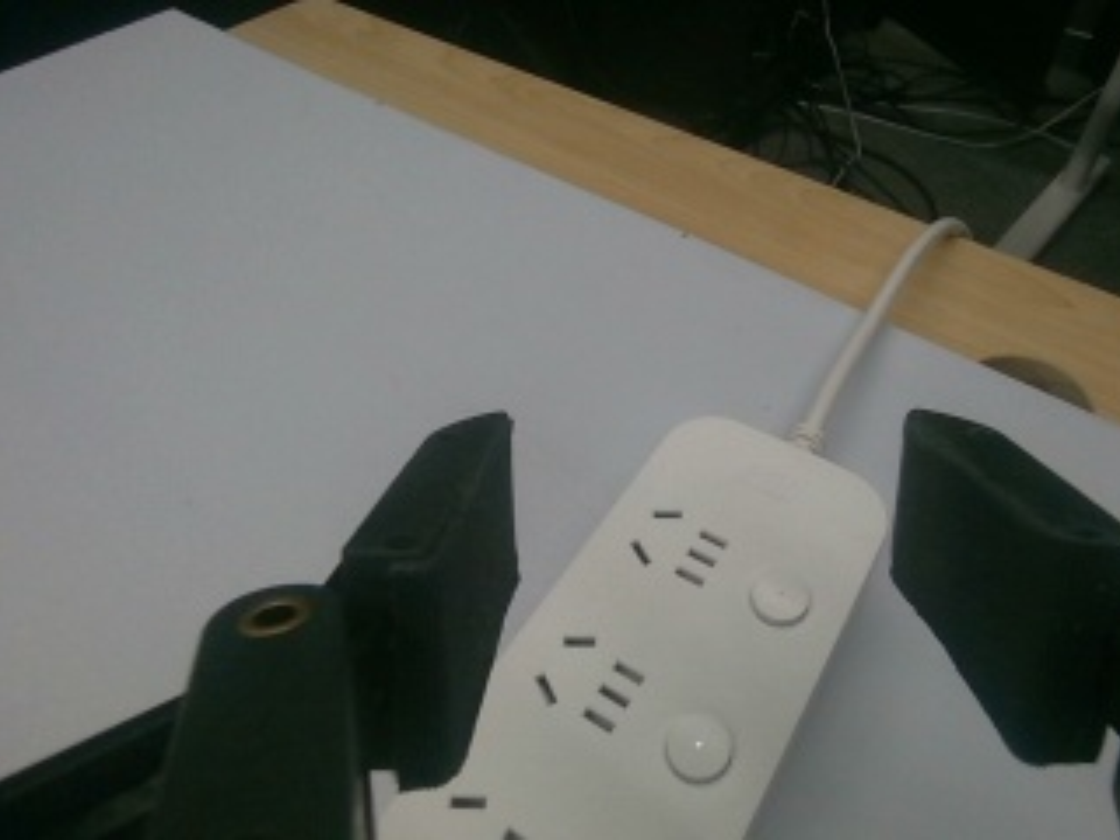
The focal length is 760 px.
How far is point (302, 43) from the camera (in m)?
0.491
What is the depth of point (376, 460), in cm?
25.8
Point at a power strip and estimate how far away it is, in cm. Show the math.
Location: (659, 666)
Endpoints: (546, 602), (771, 768)
Span in pixels = √((771 − 546)² + (768 − 602)²) = 280 px
Physical span ≈ 6.5 cm
Depth = focal length × physical span / span in pixels = 760 × 6.5 / 280 = 17.6 cm
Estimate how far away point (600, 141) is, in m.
0.412
